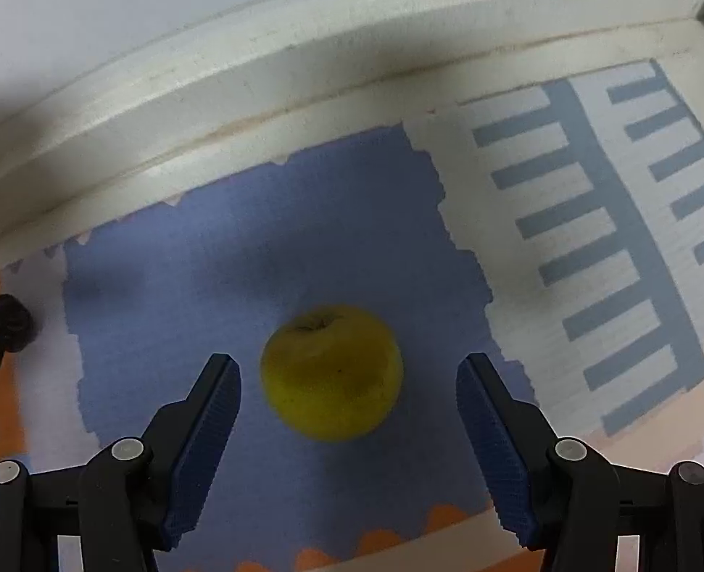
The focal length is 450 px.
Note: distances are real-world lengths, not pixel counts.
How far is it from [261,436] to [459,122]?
0.169 m

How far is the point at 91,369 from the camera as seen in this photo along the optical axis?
0.605ft

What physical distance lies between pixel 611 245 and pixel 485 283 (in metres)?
0.067

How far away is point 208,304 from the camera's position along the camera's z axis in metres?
0.189

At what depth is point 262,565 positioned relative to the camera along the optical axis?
15.8 centimetres

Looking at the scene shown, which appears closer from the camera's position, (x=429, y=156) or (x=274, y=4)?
(x=274, y=4)

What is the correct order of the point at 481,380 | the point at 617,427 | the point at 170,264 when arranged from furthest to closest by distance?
the point at 170,264, the point at 617,427, the point at 481,380

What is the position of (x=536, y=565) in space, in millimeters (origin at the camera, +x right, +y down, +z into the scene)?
(76, 119, 149)

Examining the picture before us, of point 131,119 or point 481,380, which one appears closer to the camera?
point 481,380

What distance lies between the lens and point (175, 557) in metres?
0.159

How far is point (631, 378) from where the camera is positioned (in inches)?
6.57

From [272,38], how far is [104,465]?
0.178m

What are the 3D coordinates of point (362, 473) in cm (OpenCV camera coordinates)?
(0.4, 7.5, 16.7)

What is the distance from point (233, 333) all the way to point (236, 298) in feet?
0.050

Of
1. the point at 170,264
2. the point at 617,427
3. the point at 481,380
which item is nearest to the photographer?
the point at 481,380

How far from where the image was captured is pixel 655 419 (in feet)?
0.527

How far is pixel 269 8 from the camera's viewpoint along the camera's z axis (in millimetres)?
166

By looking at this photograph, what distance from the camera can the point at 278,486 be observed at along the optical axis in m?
0.167

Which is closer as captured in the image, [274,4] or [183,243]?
[274,4]

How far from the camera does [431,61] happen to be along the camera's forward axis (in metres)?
0.211

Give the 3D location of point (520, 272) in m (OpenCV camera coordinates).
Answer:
(0.073, -0.005, 0.184)

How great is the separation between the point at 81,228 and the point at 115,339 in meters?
0.065

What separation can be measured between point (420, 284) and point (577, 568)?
0.143m
